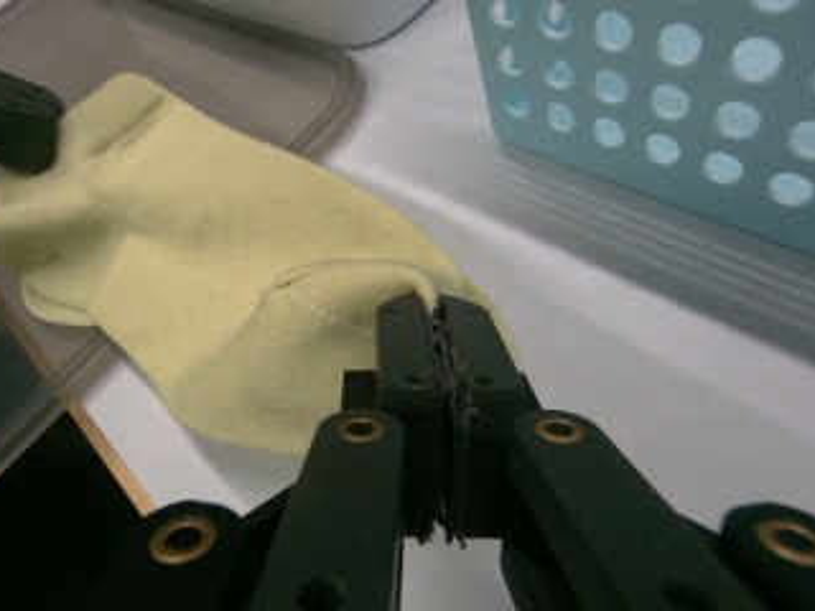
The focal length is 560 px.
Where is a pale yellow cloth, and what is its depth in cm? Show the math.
Position in the image: (189, 240)
Endpoints: (143, 367), (296, 158)
Apparent span = √((296 − 143)² + (367 − 158)²) = 259 px
Actual span ≈ 7.6 cm
Distance = focal length × actual span ÷ apparent span = 560 × 7.6 ÷ 259 = 16.4 cm
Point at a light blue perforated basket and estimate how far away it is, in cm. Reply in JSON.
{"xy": [737, 105], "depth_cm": 11.8}
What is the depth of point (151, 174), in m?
0.168
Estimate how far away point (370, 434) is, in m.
0.069
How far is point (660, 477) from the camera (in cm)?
12.2
